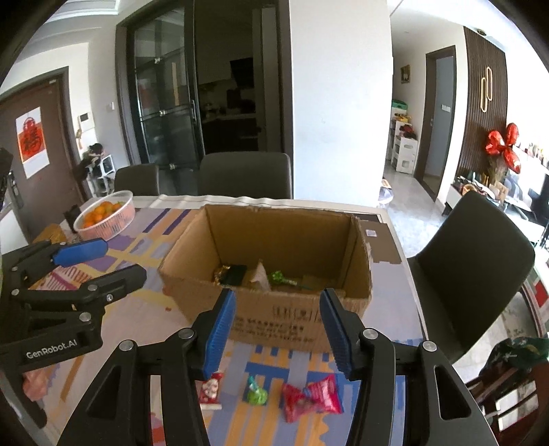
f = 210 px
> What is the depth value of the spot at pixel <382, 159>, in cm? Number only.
118.2
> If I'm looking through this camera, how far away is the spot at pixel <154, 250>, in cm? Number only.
47.5
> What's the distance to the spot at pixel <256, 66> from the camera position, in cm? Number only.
117.0
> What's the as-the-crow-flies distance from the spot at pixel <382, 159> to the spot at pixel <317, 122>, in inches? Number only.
19.0
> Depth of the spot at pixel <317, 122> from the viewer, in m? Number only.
1.135
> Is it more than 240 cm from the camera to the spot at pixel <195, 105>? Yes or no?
no
